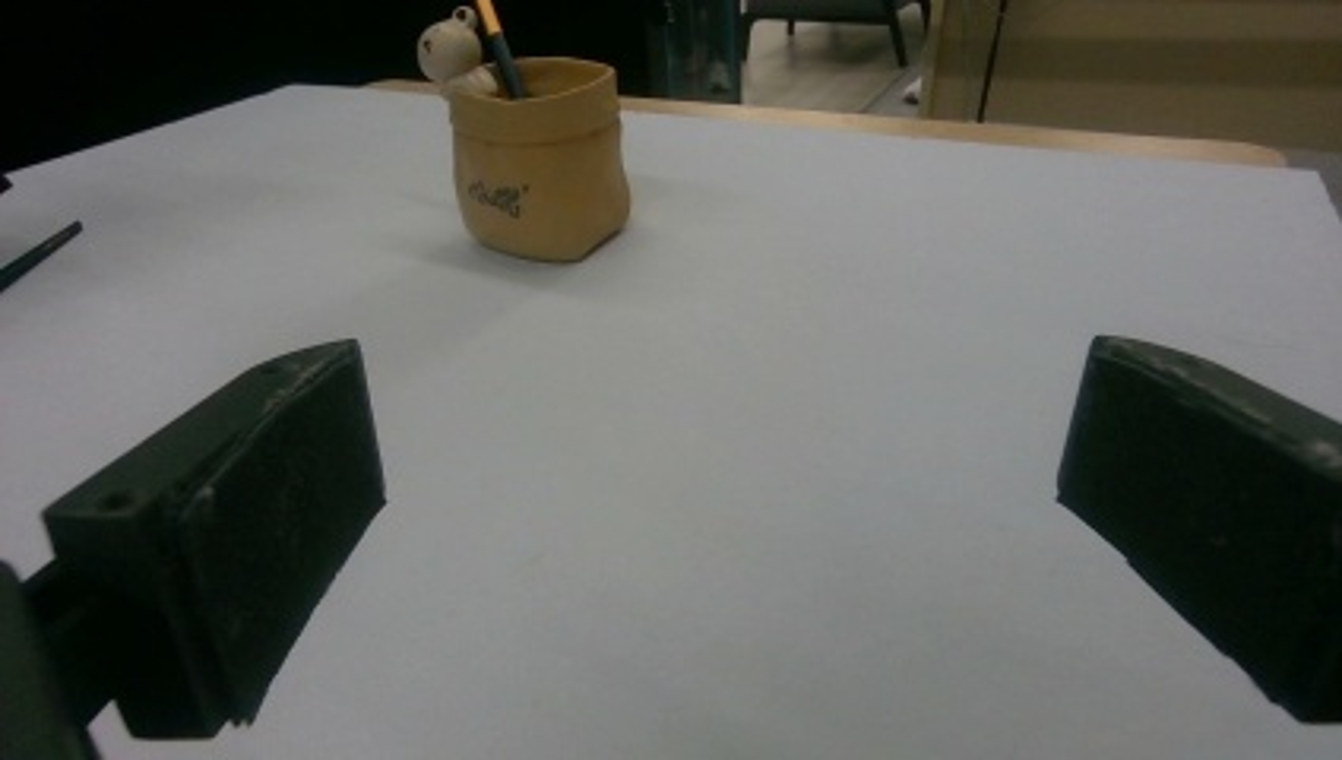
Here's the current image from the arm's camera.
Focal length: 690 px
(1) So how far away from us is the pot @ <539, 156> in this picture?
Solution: The camera is 298 millimeters from the pot @ <539, 156>.
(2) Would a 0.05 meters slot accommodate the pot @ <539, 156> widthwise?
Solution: No
